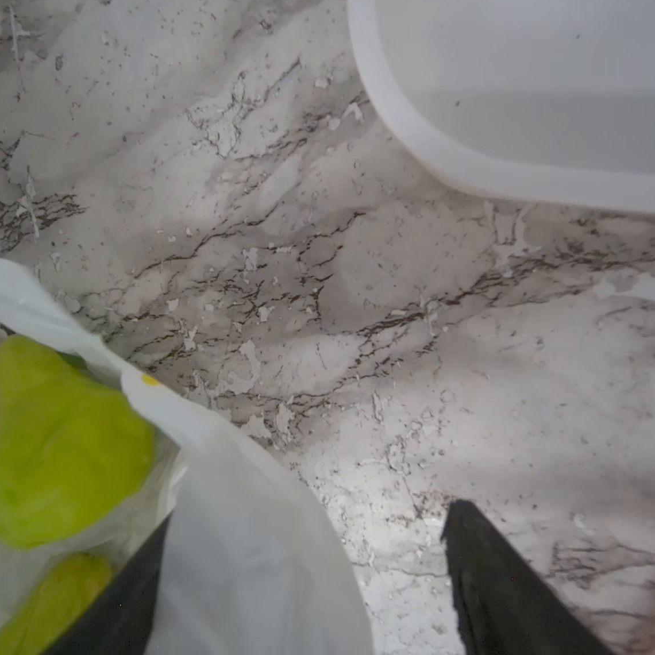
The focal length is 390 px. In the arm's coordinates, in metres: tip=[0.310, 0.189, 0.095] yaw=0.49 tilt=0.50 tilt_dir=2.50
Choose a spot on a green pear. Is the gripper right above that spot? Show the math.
Green pear: pixel (71, 450)
Going straight down, the gripper lands at: (357, 423)
Offset right in the picture ≈ -0.099 m
Offset up in the picture ≈ 0.001 m
Picture right, in the arm's axes = (cos(yaw), sin(yaw)) = (cos(0.49), sin(0.49)) = (0.882, 0.471)
Picture up, in the arm's axes = (-sin(yaw), cos(yaw)) = (-0.471, 0.882)
Move = offset right × picture right + offset up × picture up = -0.099 × (0.882, 0.471) + 0.001 × (-0.471, 0.882) = (-0.088, -0.046) m
Target = tip + move = (0.310, 0.189) + (-0.088, -0.046) = (0.222, 0.143) m
Length of the move = √((-0.088)² + (-0.046)²) = 0.099 m
Lined up (within 0.02 m)? 0.099 ≥ 0.02, so no
